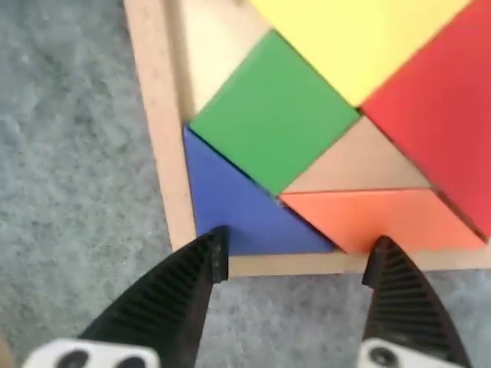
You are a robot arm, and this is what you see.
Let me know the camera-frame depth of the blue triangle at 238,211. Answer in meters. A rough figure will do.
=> 0.12 meters
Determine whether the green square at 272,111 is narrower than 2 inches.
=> yes
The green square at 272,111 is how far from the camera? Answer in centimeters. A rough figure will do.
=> 10 centimeters
